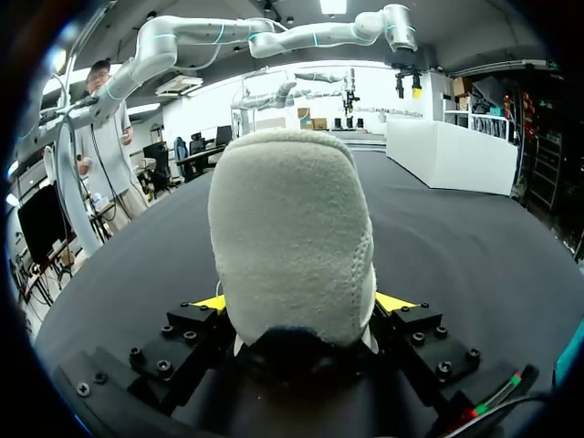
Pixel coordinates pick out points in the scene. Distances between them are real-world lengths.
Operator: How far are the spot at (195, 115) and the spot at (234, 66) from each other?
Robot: ~1823 mm
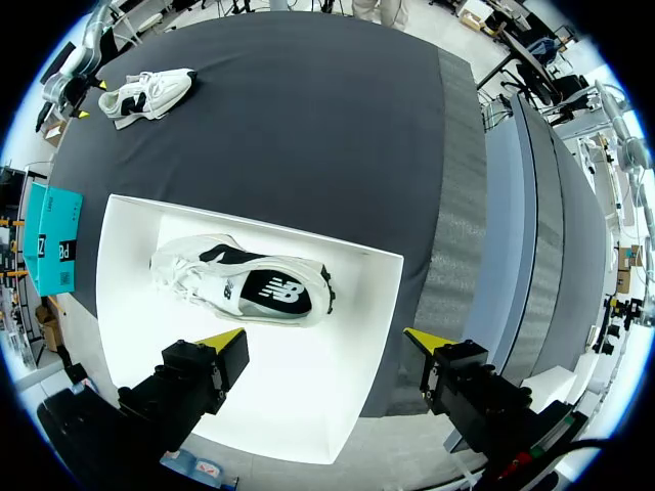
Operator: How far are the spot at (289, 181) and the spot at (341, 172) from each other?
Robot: ~85 mm
